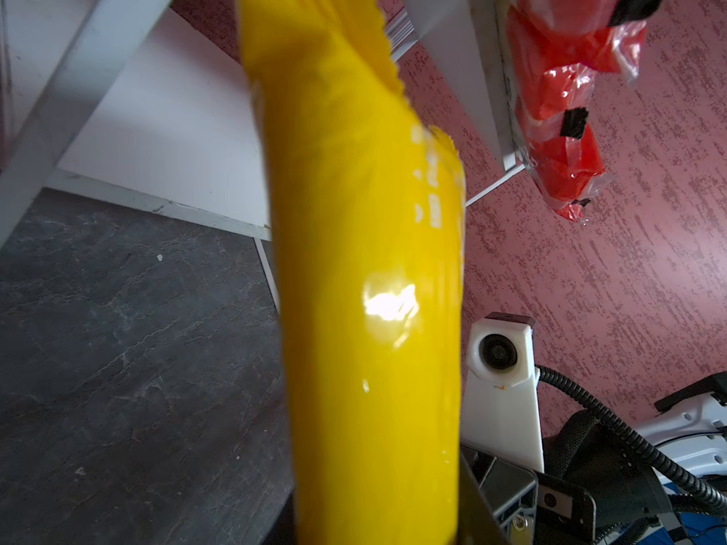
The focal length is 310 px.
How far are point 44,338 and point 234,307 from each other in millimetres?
161

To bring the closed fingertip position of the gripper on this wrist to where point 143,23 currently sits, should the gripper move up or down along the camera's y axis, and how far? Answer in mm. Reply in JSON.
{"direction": "up", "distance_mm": 118}

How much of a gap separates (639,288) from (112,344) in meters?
0.823

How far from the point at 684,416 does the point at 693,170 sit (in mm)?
480

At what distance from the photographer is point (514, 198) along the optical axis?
0.645 m

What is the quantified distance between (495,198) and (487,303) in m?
0.223

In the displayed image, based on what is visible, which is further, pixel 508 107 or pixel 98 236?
pixel 98 236

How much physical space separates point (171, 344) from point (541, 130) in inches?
13.09

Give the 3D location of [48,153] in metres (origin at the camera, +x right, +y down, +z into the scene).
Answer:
(-0.111, -0.039, 0.115)

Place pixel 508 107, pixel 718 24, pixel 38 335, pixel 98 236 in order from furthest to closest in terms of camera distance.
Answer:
pixel 718 24 → pixel 98 236 → pixel 38 335 → pixel 508 107

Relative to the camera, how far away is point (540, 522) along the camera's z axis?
0.156 m

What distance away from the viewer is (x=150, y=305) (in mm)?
298

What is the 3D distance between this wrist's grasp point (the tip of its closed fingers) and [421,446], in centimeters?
4.6

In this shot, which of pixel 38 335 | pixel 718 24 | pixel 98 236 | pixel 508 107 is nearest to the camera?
pixel 508 107

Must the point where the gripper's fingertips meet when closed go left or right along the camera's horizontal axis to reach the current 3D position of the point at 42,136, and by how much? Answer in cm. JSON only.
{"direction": "left", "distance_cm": 11.4}

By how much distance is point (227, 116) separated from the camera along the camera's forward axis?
247mm

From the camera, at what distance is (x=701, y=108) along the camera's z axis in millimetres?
508

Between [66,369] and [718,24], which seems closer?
[66,369]

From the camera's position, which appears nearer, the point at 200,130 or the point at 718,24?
the point at 200,130

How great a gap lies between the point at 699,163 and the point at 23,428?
36.50 inches

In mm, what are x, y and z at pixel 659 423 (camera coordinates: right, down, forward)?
(320, 153, 310)

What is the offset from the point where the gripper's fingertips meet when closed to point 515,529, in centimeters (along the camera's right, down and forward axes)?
(6.5, 6.4, 4.5)

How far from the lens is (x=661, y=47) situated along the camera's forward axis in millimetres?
519

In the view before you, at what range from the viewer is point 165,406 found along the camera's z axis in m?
0.267

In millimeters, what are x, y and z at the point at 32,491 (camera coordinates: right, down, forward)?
(-193, 120, 193)

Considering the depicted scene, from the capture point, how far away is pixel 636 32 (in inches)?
3.62

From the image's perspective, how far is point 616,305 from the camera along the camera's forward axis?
598mm
